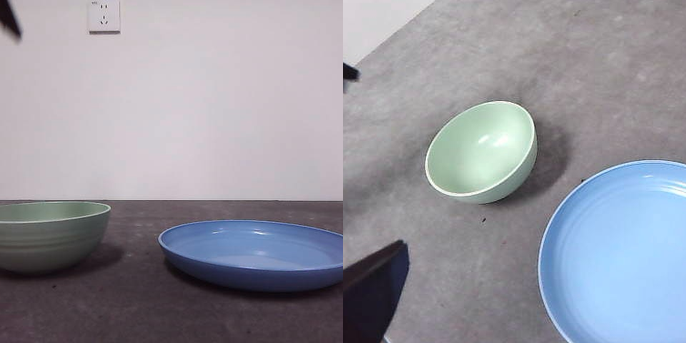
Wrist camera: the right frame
the surface at x=432, y=316 or the surface at x=419, y=203 farther away: the surface at x=419, y=203
the plate seen at x=653, y=266 or the bowl seen at x=480, y=153 farther away: the bowl
the surface at x=413, y=264 or the surface at x=483, y=81 farther away: the surface at x=483, y=81
spatial distance the plate seen at x=653, y=266 to the surface at x=432, y=316: 228 mm
the surface at x=433, y=157–the surface at x=487, y=224 distance: 105 mm
depth reading for the surface at x=433, y=157: 501 mm
